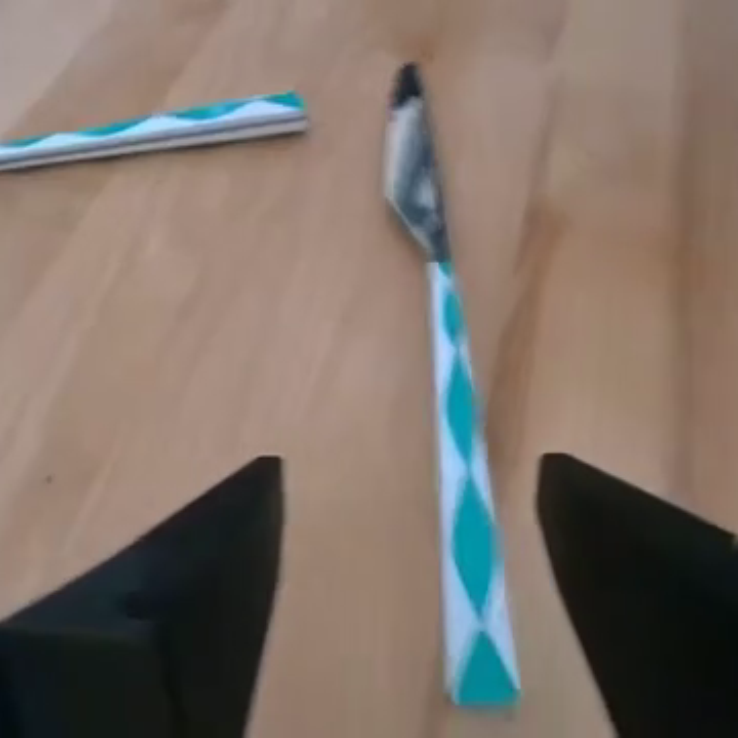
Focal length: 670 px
To line the silver blade at x=415, y=197 up vertically with the blue-patterned utensil at x=261, y=115 in the picture, must the silver blade at x=415, y=197 slide to the left?
1) no
2) yes
2
Suppose a caption reads 'the silver blade at x=415, y=197 appears on the right side of the blue-patterned utensil at x=261, y=115'. Is the caption in error?
1) yes
2) no
2
